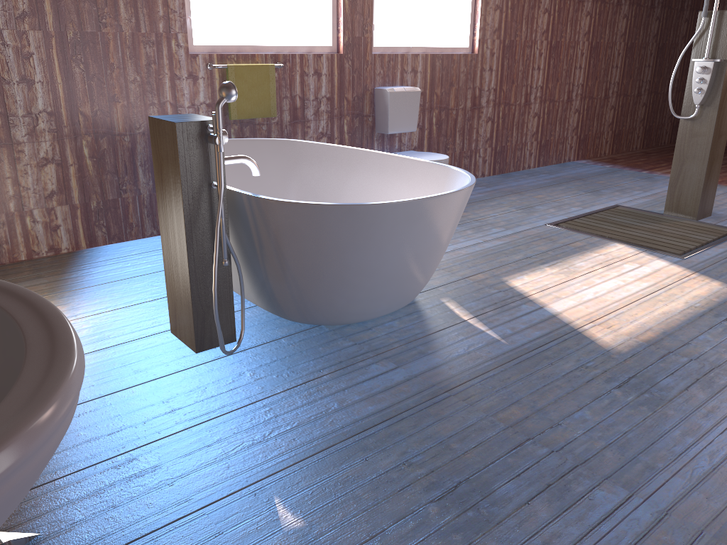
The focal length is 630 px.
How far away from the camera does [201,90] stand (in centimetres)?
420

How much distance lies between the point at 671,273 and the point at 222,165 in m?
2.67

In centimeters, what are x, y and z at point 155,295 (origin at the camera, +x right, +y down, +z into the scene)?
(-107, 12, 326)

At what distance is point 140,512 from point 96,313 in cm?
152

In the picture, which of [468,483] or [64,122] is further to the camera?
[64,122]

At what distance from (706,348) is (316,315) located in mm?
1710

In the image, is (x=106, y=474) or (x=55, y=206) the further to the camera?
(x=55, y=206)

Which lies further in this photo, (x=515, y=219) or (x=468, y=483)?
(x=515, y=219)

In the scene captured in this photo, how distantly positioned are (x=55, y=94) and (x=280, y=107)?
153cm

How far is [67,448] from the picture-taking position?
2.03 metres

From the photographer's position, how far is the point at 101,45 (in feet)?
12.3

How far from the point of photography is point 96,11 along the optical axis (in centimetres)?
367

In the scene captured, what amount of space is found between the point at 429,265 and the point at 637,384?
99 cm

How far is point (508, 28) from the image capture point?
233 inches

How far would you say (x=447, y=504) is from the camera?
1792 mm

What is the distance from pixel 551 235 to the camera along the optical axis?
4.35 m

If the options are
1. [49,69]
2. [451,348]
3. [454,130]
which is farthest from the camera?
[454,130]

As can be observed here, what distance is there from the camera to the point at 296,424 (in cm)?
216

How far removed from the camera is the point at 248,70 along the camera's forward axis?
14.0ft

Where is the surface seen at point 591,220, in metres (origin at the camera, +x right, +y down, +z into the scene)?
(1.70, -0.39, 4.72)

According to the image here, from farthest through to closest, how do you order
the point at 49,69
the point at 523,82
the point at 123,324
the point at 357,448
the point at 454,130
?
the point at 523,82, the point at 454,130, the point at 49,69, the point at 123,324, the point at 357,448

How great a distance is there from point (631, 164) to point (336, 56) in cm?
395

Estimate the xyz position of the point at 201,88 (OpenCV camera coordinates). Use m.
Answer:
(-1.08, -1.23, 4.20)
